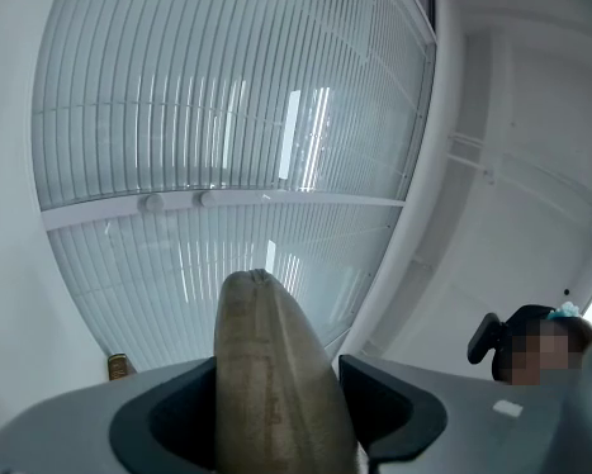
Estimate depth: pixel (337,205). Give it in cm.

72.6

Estimate depth: the blinds @ (233,134). Give it in cm.

36.6

Estimate depth: pixel (355,330). Give it in cm.

172.2

Estimate depth: pixel (188,169). Give it in cm.

32.8

